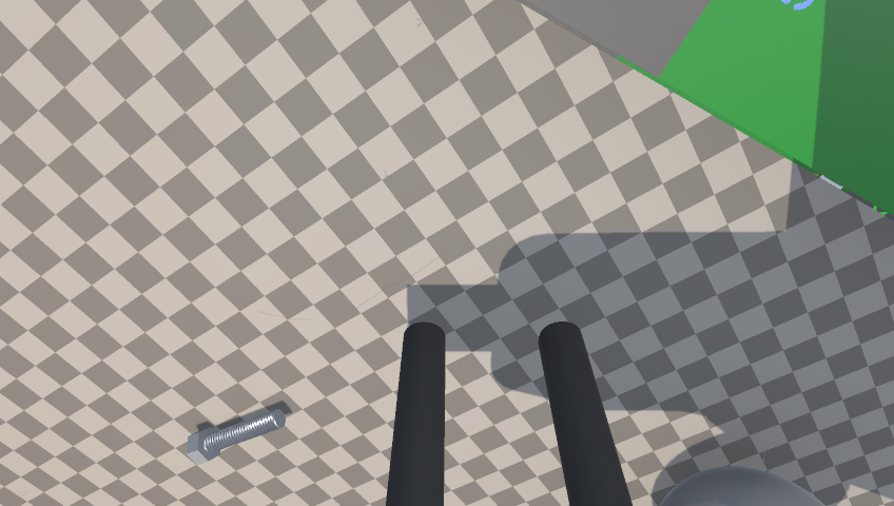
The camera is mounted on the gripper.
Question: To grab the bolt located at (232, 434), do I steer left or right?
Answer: left

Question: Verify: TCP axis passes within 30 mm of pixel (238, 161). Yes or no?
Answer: no

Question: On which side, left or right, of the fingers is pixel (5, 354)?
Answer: left

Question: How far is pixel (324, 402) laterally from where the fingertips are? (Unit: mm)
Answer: 50 to the left

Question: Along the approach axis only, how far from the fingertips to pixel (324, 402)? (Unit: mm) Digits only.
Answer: 7

